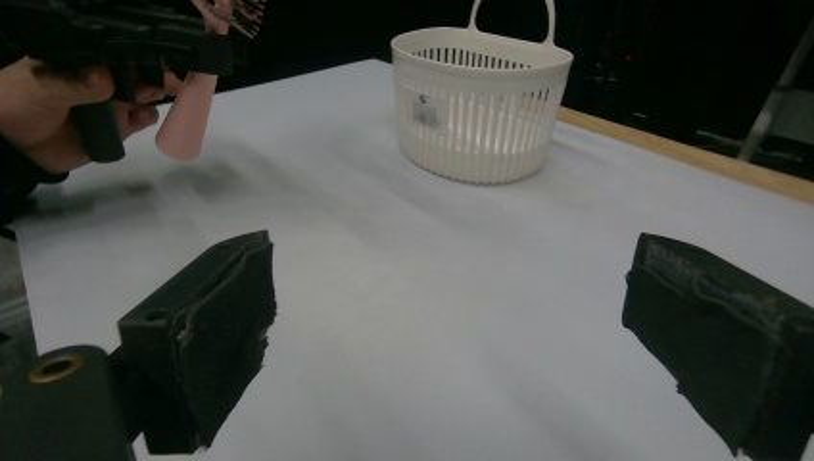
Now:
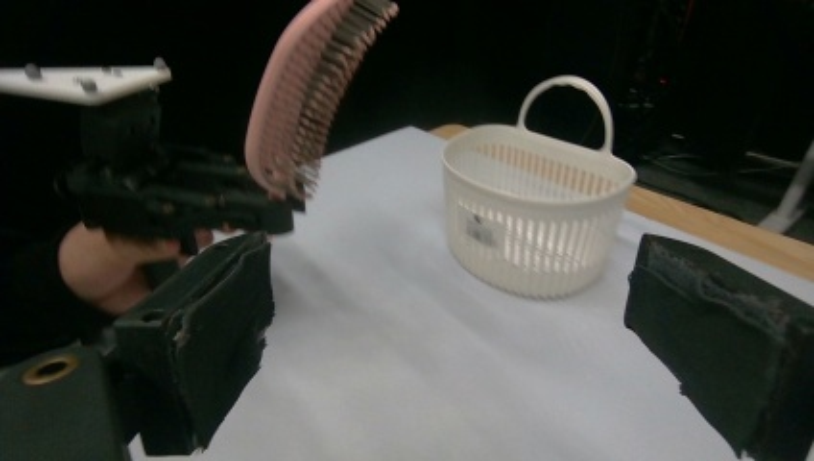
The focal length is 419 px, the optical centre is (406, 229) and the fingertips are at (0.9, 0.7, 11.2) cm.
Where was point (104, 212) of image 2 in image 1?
[27, 31]
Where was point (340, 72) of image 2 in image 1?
out of view
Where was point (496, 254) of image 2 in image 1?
[440, 136]
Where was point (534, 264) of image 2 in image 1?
[478, 147]
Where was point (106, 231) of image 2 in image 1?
[32, 61]
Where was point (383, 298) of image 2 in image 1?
[330, 184]
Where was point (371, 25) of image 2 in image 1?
out of view
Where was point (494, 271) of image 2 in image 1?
[439, 157]
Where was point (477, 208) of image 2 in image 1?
[422, 87]
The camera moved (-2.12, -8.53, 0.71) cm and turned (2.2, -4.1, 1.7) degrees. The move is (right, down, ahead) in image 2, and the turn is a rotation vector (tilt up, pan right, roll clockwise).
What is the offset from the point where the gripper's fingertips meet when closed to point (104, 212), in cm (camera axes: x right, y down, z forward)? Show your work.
Match in image 1: (27, 31)
Lens distortion: small
With the camera's turn undone = (27, 31) rotated by (-2.2, 4.1, -1.7) degrees = (79, 71)
Parallax in y = 71 - 212 = -141 px
Pixels from centre = 71 - 229 = -158 px
Depth = (focal length * move down - pixels from centre * move ahead) / parallax = (419 * (-8.53) - (-158) * 0.71) / (-141) = (-3574.07 - (-112.18)) / (-141) = -3461.89 / (-141) = 24.6 cm
Right of the camera = (x - centre x) * depth / focal length = (104 - 406) * 24.6 / 419 = -17.7 cm
Down from the camera = (y - centre y) * depth / focal length = (212 - 229) * 24.6 / 419 = -1.0 cm
Offset = (right, down, depth) - fingertips = (-17.7, -1.0, 24.6) - (0.9, 0.7, 11.2) = (-18.6, -1.7, 13.4) cm
Would the fingertips close on that exact spot? no
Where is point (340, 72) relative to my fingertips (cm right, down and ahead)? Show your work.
Match in image 1: out of view, so can't triangulate
Depth: about 21.0 cm
Right of the camera = (x - centre x) * depth / focal length = (340 - 406) * 21.0 / 419 = -3.3 cm
Down from the camera = (y - centre y) * depth / focal length = (72 - 229) * 21.0 / 419 = -7.9 cm
Offset = (right, down, depth) - fingertips = (-3.3, -7.9, 21.0) - (0.9, 0.7, 11.2) = (-4.2, -8.6, 9.8) cm
Would the fingertips close on that exact spot? no
